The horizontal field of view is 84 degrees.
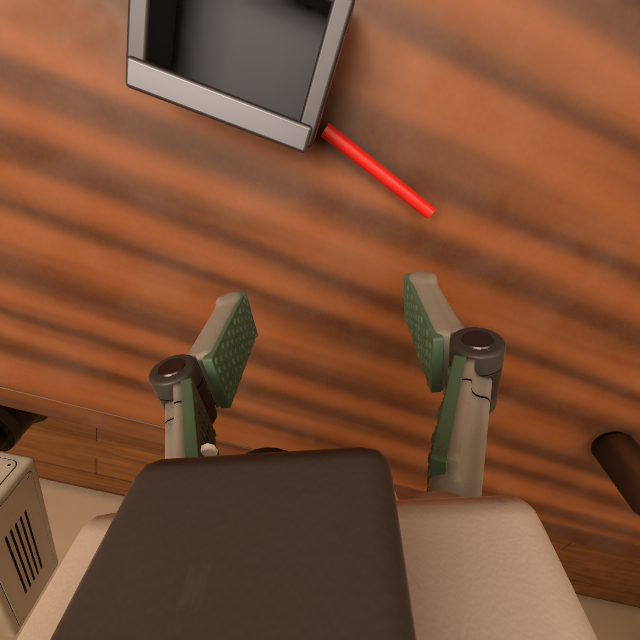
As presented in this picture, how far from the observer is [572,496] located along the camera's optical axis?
16.68 inches

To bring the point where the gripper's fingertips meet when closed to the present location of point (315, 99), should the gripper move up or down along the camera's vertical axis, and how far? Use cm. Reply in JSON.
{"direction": "up", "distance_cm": 11.1}

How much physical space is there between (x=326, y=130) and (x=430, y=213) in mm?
88

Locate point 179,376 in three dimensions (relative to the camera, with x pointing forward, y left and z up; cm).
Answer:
(11.4, 4.5, -1.8)

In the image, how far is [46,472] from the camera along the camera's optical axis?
5.595 ft

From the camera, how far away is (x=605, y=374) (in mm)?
324

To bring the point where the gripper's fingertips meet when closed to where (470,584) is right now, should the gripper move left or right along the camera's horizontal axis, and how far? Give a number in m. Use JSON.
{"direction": "right", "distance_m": 0.017}

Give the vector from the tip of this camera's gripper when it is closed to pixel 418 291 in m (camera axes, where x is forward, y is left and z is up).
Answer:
(-0.018, -0.036, 0.009)

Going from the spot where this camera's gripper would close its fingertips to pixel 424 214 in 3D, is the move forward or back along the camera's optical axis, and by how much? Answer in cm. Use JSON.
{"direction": "forward", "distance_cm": 8.7}

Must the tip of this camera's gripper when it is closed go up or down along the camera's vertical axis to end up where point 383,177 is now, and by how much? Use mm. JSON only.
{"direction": "up", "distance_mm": 91}

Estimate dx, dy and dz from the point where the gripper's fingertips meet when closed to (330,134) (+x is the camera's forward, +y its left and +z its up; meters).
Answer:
(0.062, -0.004, 0.113)

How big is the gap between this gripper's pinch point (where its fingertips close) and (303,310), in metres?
0.142

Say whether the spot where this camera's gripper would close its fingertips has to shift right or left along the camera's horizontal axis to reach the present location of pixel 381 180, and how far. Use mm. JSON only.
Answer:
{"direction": "right", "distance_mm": 38}

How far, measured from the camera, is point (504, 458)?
391 mm

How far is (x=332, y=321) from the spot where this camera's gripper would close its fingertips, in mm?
146

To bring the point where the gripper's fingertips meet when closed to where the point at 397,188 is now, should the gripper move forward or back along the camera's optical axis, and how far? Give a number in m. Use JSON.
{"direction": "forward", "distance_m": 0.078}

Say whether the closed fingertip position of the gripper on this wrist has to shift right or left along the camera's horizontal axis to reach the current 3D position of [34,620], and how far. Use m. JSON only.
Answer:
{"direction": "left", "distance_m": 0.043}

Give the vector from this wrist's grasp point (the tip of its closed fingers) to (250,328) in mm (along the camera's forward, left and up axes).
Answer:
(8, 35, -6)
